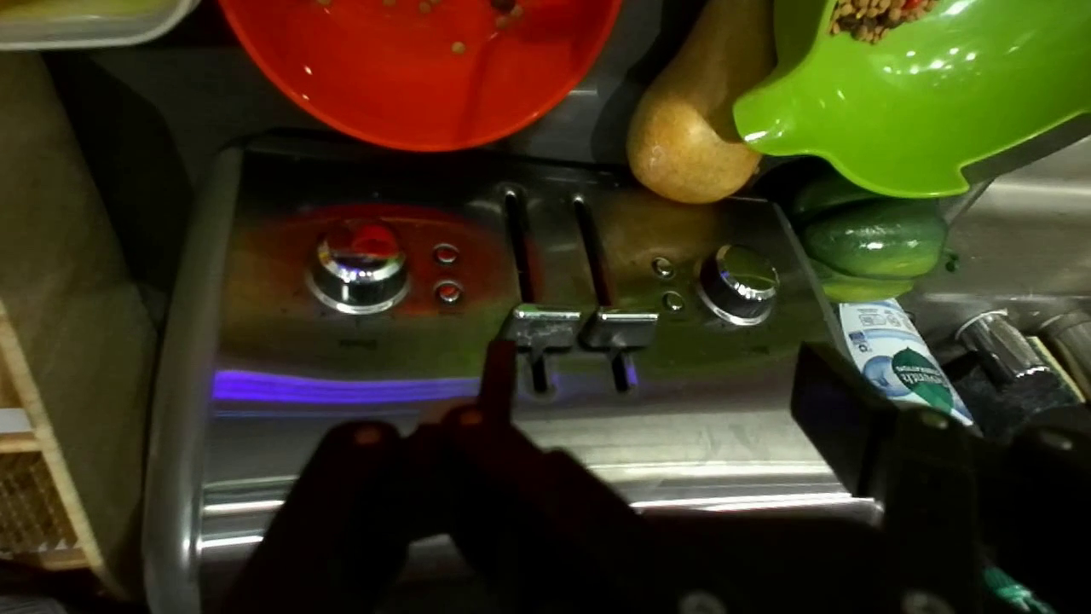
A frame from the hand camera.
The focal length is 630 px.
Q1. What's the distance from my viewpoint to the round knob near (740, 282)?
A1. ~26.9 cm

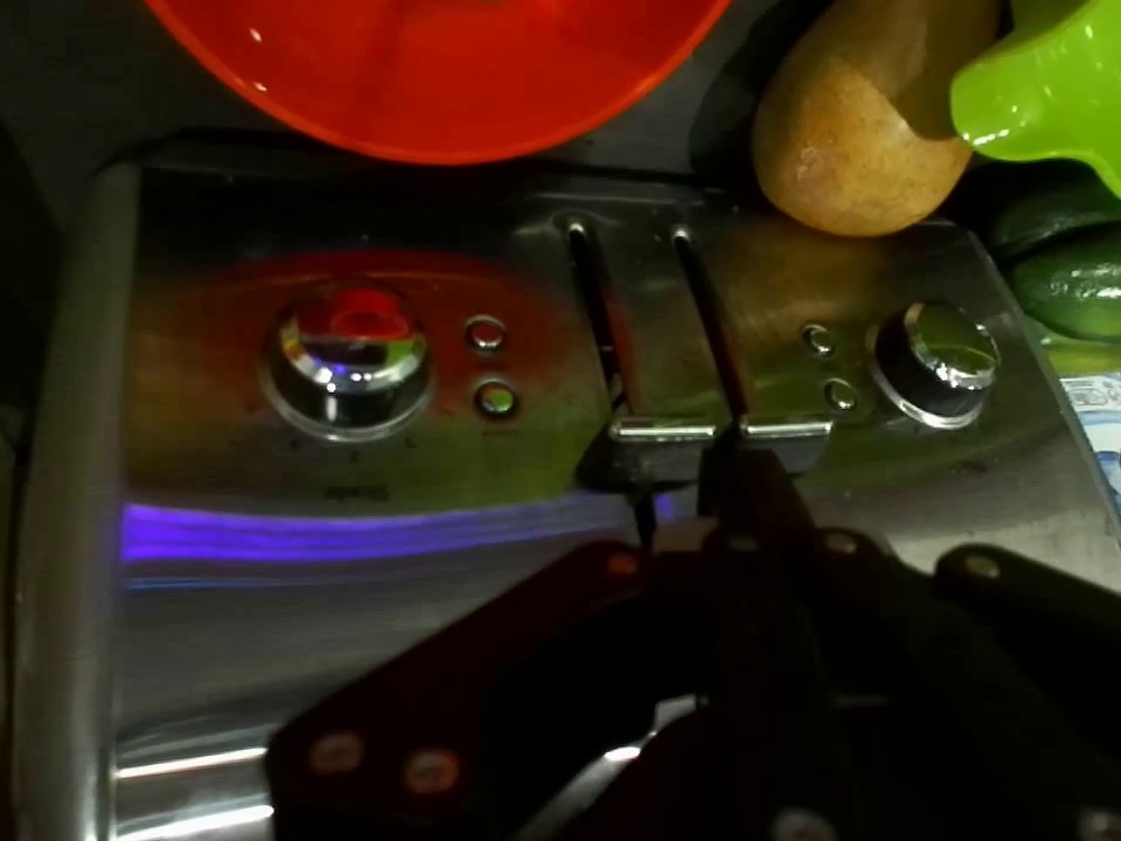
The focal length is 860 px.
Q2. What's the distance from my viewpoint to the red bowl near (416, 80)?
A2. ~21.4 cm

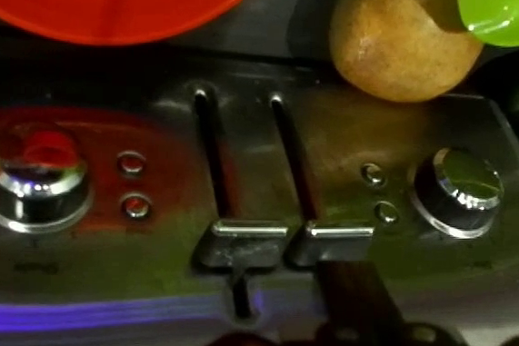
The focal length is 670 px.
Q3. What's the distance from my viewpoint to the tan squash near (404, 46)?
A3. ~25.6 cm

